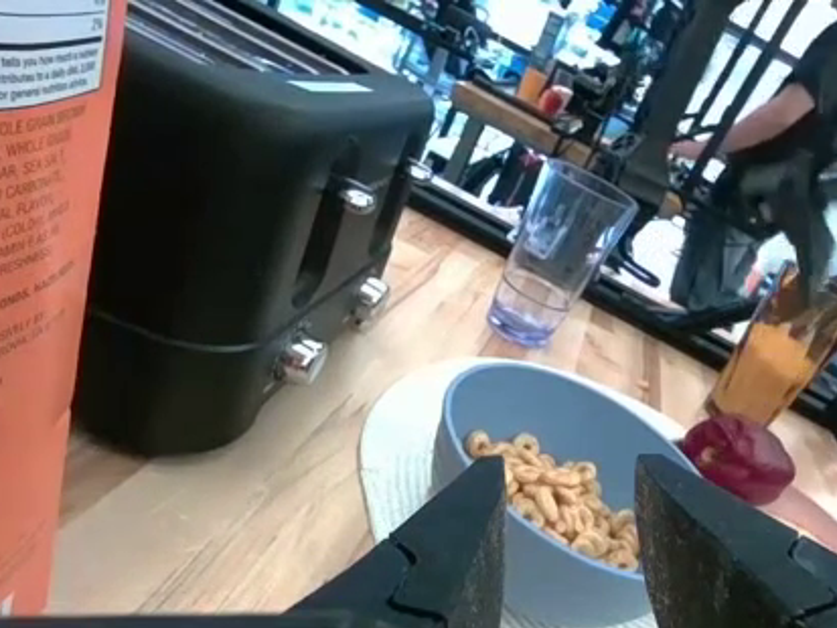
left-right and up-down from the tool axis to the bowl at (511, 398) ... 1.0 centimetres to the left and 8.5 centimetres down.
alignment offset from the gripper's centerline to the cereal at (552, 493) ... 1.0 centimetres to the right and 11.4 centimetres down.
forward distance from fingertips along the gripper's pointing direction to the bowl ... 24.6 centimetres.
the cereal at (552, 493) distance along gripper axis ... 19.1 centimetres.
